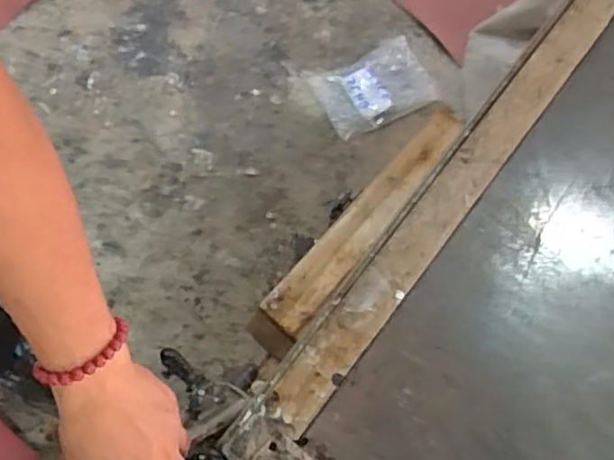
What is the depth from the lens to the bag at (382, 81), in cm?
132.9
